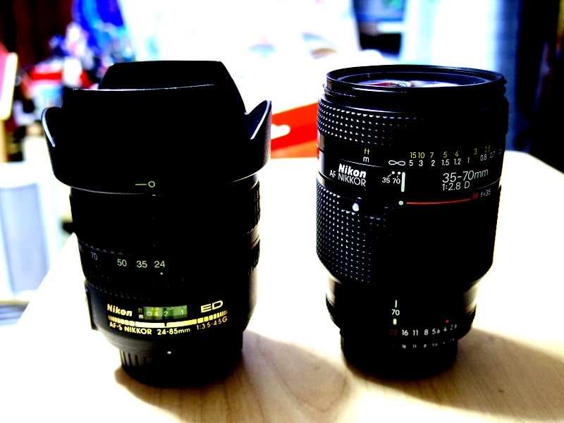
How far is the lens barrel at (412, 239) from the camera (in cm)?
26.3
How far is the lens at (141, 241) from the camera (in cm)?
26.1
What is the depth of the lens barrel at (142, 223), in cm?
26.1
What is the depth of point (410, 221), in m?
0.227
